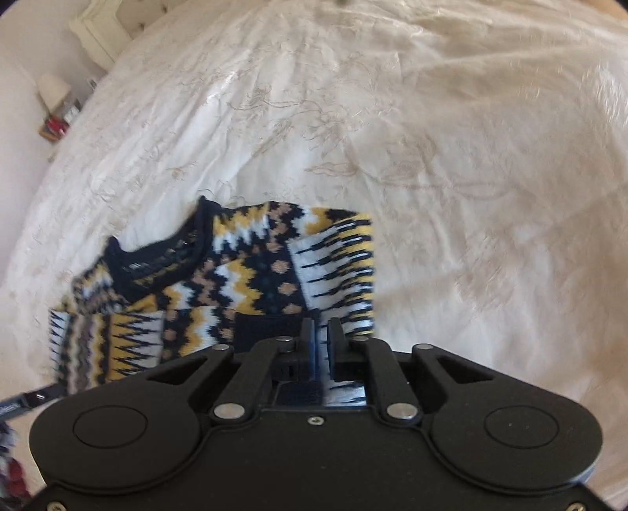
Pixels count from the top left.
closer to camera: the surface at [218, 280] or the surface at [252, 135]?

The surface at [218, 280].

depth of the surface at [211, 39] relative to the surface at [297, 84], how much more

256 millimeters.

Quick one: depth of the surface at [72, 255]?

351 millimeters.

